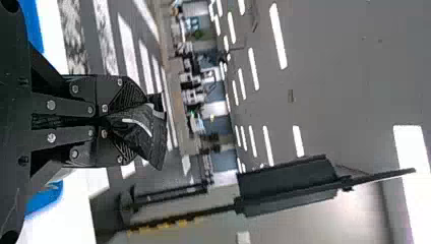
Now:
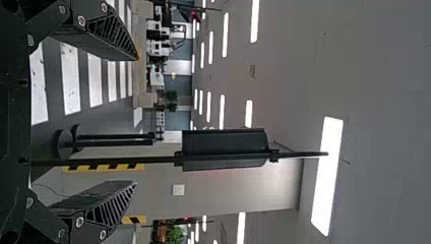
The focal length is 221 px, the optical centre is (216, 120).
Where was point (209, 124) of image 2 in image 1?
[257, 158]
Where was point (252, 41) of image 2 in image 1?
[282, 67]
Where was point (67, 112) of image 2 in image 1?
[124, 175]
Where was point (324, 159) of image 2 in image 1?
[411, 176]
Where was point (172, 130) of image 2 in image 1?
[221, 172]
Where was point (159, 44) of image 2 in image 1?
[193, 92]
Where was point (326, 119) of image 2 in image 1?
[396, 128]
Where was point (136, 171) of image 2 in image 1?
[196, 224]
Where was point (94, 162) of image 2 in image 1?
[153, 222]
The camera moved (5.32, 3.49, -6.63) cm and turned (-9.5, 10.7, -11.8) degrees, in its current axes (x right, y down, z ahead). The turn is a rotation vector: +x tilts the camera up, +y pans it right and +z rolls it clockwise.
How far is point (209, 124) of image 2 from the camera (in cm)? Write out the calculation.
Match in image 1: (257, 158)
Lens distortion: small
With the camera's turn undone = (257, 158) rotated by (9.5, -10.7, 11.8) degrees = (211, 124)
Disparity in x = 211 - 209 = 2 px, too small to triangulate
Depth ≈ 817.8 cm
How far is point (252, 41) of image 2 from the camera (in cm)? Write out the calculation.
Match in image 1: (282, 67)
Lens distortion: small
With the camera's turn undone = (282, 67) rotated by (9.5, -10.7, 11.8) degrees = (254, 41)
Disparity in x = 254 - 252 = 2 px, too small to triangulate
Depth ≈ 431.9 cm
